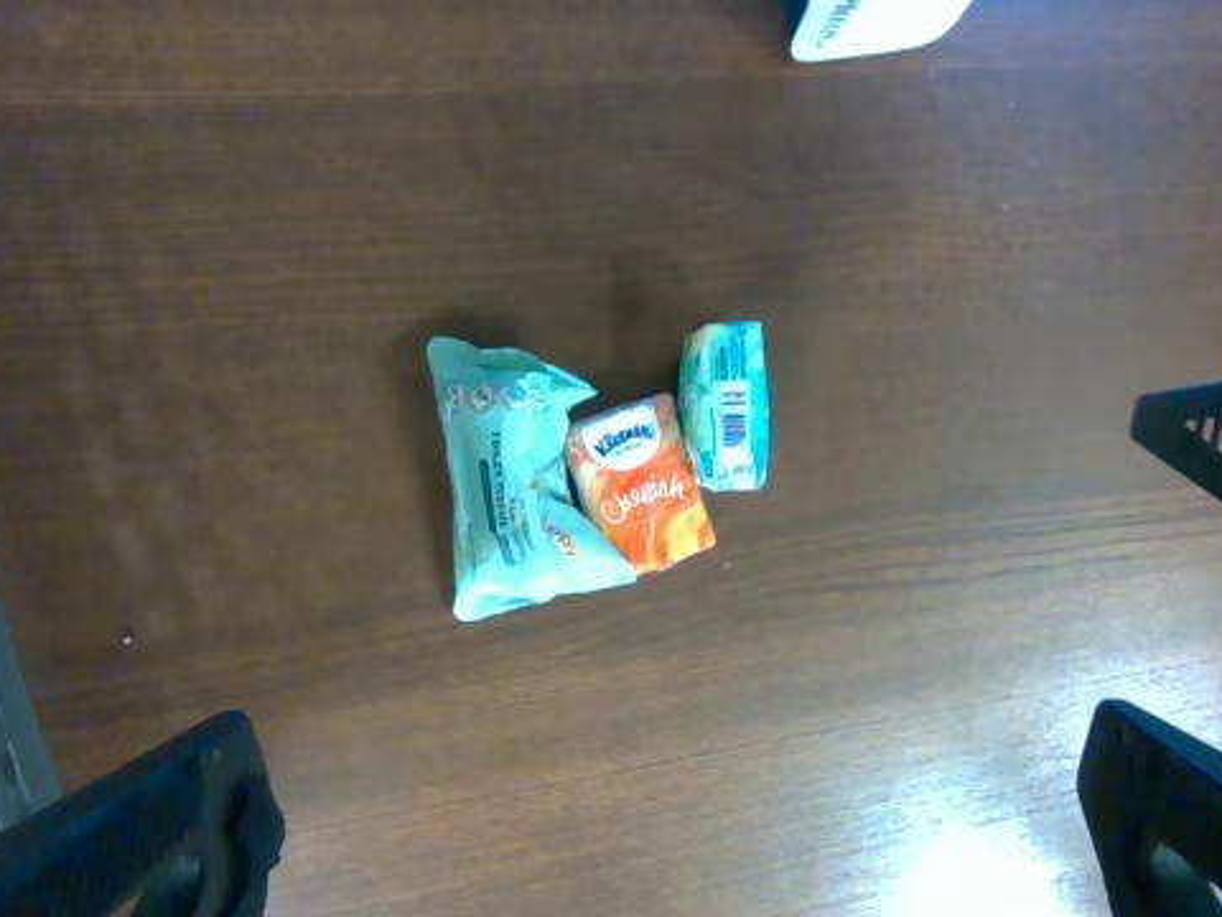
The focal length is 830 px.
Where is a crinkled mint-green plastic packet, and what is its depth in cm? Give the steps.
Position in the image: (538, 556)
Edge pixels: (520, 352), (545, 600)
Span in pixels = sqrt((545 - 520)**2 + (600 - 352)**2) = 249 px
Real span ~ 11.1 cm
Distance from the camera = focal length * real span / span in pixels = 830 * 11.1 / 249 = 37.0 cm
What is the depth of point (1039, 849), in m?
0.459
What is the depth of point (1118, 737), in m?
0.088
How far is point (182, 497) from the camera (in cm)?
36.4
